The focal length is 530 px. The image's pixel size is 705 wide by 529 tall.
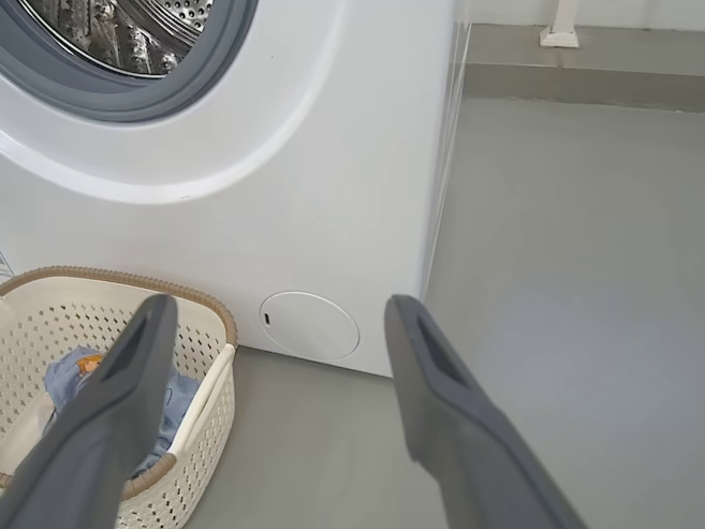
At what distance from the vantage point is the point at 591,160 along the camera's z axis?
89.5 cm

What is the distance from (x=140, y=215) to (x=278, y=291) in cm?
15.3

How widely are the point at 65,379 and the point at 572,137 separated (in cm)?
86.1

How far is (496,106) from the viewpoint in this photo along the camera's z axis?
3.393 feet

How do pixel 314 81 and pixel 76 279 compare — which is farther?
pixel 76 279

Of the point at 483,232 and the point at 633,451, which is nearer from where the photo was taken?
the point at 633,451

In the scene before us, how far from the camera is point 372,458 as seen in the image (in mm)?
529

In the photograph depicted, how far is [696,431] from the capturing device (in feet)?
1.84

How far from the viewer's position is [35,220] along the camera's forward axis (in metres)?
0.53

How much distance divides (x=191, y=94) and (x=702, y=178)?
0.79 metres

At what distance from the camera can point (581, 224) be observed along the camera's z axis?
30.96 inches

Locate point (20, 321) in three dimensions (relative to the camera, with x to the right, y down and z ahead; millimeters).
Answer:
(-350, 63, 517)

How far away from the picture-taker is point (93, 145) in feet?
1.50

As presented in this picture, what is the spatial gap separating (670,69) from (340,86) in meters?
0.85

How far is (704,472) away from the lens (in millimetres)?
532

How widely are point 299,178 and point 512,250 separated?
1.366ft

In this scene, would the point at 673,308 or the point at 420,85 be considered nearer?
the point at 420,85

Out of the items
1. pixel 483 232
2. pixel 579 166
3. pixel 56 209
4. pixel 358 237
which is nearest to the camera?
pixel 358 237

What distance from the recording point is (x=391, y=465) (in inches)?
20.66

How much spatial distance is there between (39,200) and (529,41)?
94.7 cm

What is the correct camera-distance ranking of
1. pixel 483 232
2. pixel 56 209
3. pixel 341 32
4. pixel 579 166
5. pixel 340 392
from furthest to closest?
pixel 579 166 > pixel 483 232 > pixel 340 392 > pixel 56 209 > pixel 341 32

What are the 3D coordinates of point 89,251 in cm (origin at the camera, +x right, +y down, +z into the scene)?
(-28.4, -1.2, 53.8)

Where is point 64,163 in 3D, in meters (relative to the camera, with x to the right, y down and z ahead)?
(-0.282, -0.098, 0.478)
